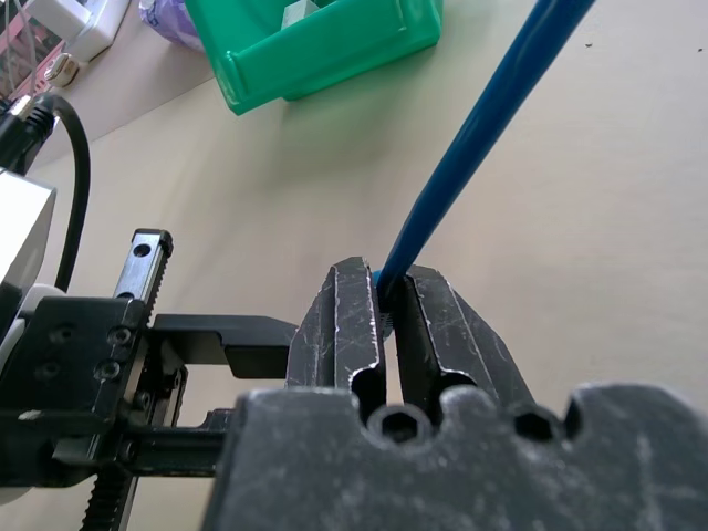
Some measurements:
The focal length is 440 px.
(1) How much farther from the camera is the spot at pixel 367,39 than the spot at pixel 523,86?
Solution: roughly 5.8 inches
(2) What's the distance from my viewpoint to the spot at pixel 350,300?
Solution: roughly 3.1 inches
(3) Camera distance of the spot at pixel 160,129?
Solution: roughly 14.7 inches
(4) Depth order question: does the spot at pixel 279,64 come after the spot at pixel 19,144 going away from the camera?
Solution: yes
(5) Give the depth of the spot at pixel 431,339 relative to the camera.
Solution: roughly 2.8 inches
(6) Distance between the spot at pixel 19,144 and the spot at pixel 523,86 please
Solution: roughly 5.5 inches
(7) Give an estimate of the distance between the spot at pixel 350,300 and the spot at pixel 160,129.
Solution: roughly 14.1 inches
